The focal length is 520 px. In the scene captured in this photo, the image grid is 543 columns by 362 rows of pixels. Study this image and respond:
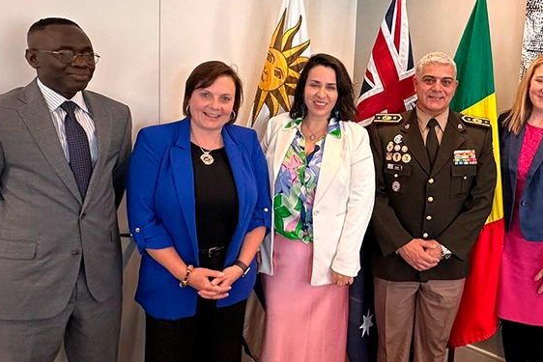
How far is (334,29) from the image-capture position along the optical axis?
3250 millimetres

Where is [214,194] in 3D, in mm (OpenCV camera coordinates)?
(-193, 52, 2042)

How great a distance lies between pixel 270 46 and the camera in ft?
8.90

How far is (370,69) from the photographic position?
2.80 m

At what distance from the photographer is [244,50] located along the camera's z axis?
277 cm

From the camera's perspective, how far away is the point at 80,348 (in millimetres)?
2066

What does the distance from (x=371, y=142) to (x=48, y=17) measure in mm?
1320

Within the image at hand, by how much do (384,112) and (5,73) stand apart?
1625 mm

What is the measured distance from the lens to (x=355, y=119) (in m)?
2.31

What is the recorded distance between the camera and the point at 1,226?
1847mm

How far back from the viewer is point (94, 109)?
1.99m

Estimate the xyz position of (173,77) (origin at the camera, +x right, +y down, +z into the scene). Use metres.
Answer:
(-0.42, -0.46, 2.50)

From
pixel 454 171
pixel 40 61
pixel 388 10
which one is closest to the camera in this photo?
pixel 40 61

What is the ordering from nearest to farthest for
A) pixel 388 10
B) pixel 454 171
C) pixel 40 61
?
1. pixel 40 61
2. pixel 454 171
3. pixel 388 10

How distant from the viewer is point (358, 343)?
2586 millimetres

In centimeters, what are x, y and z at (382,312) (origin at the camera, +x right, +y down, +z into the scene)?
(52, 61, 238)

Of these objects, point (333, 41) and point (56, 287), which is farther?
point (333, 41)

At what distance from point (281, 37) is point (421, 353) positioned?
1717mm

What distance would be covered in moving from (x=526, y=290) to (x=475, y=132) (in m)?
0.80

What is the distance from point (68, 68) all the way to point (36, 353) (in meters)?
0.95

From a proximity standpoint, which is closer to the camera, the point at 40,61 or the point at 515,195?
the point at 40,61

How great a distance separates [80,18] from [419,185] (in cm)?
151

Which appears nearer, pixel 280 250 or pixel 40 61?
pixel 40 61
